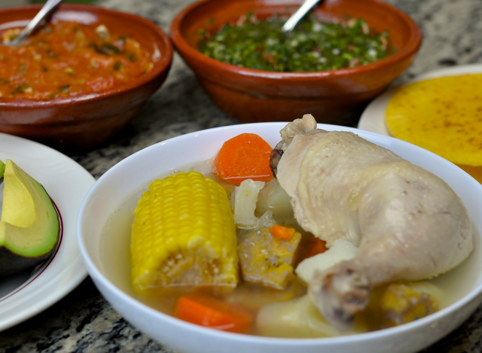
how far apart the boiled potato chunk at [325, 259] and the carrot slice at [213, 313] 5.4 centimeters
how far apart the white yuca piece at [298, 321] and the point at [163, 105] 29.1 centimeters
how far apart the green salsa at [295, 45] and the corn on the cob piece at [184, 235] 26.9 centimeters
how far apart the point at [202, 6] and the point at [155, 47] 6.1 centimeters
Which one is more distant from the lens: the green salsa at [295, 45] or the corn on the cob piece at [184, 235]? the green salsa
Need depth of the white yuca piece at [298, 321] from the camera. 30.3 centimeters
